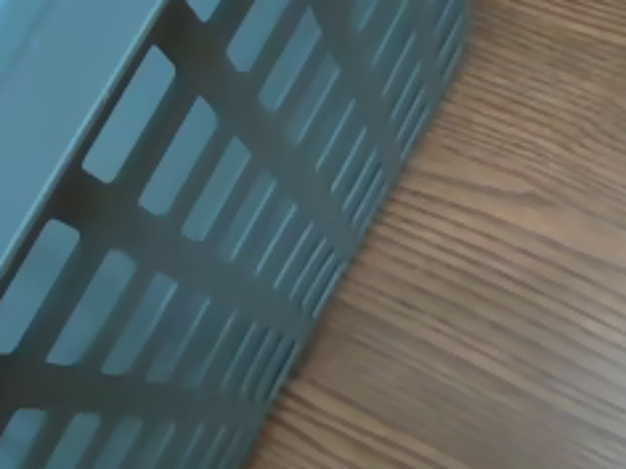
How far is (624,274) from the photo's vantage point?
1.183 ft

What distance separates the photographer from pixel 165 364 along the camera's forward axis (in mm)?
233

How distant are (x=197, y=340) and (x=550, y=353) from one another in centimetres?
17.8

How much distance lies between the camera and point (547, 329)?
1.194 feet

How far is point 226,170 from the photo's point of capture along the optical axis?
20.9cm

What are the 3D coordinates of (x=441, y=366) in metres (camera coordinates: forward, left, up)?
(0.373, -0.057, -0.058)

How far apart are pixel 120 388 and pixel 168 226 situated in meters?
0.045

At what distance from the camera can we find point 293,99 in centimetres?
22.4

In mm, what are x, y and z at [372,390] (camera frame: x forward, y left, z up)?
(379, -27, -69)

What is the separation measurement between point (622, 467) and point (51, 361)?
25.0cm

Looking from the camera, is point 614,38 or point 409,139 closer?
point 409,139

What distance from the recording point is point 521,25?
407 millimetres

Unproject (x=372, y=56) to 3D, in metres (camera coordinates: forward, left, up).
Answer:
(0.267, -0.019, 0.054)

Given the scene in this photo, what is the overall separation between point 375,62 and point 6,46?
0.242m

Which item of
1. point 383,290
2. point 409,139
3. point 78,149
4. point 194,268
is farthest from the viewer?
point 383,290

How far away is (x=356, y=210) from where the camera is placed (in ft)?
1.109

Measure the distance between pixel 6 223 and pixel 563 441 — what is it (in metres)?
0.284

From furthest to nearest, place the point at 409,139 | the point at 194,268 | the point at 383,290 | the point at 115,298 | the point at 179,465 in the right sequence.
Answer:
the point at 383,290 → the point at 409,139 → the point at 179,465 → the point at 194,268 → the point at 115,298

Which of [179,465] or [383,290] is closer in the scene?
[179,465]

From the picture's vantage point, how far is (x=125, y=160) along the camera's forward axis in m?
0.168

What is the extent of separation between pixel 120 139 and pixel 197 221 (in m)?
0.035

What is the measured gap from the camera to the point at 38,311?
16.5cm

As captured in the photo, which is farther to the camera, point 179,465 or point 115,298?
point 179,465
